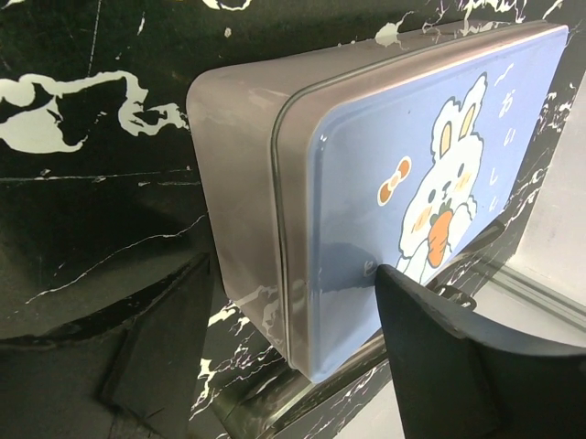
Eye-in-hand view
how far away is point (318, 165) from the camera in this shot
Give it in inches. 3.6 in
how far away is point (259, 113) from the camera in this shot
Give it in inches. 3.8 in
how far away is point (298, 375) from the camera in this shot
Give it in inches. 9.6 in
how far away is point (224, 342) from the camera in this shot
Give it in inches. 7.8 in
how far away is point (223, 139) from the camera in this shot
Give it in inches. 4.5 in
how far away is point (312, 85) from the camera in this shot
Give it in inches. 3.9 in
